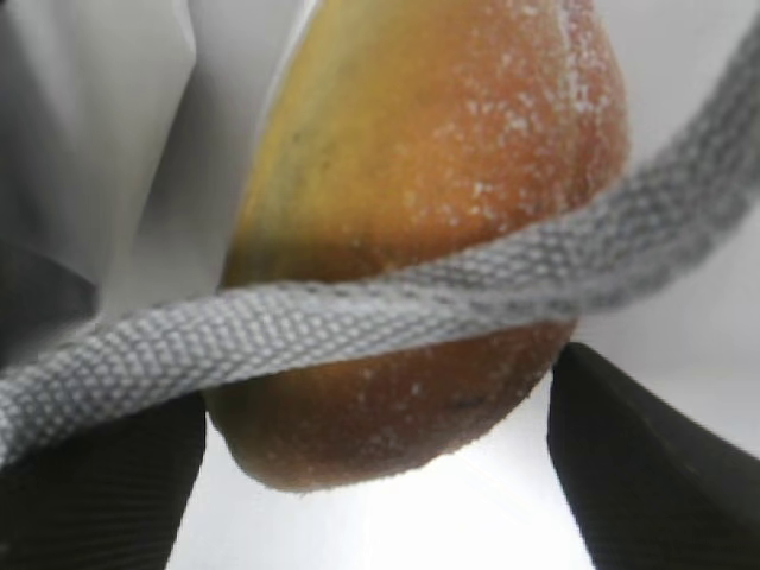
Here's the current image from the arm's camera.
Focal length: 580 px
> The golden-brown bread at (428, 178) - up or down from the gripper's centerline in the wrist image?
Camera frame says up.
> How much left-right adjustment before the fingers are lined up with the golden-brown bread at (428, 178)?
My estimate is 0.7 cm to the right.
